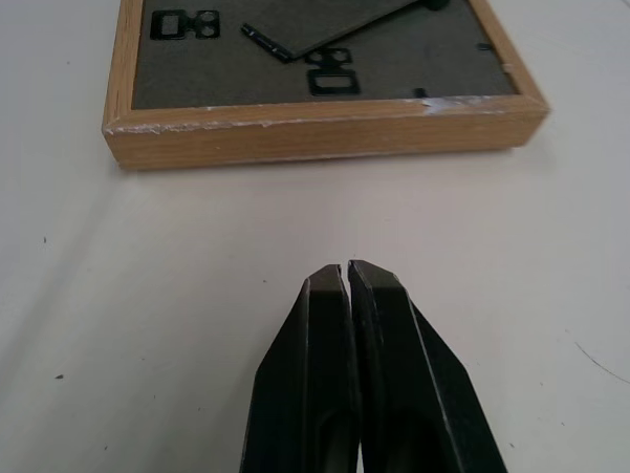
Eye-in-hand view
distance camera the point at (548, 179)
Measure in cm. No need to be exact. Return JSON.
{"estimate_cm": 16}
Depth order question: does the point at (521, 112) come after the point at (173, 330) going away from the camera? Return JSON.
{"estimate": true}
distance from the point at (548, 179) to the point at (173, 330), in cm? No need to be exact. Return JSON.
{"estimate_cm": 15}
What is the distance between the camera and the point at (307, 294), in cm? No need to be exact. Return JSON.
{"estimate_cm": 8}
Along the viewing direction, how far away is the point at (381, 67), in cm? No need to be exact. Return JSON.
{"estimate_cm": 16}
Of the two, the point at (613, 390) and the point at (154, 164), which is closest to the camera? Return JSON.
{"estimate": "point at (613, 390)"}
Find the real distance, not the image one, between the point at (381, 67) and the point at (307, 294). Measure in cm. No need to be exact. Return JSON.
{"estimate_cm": 12}
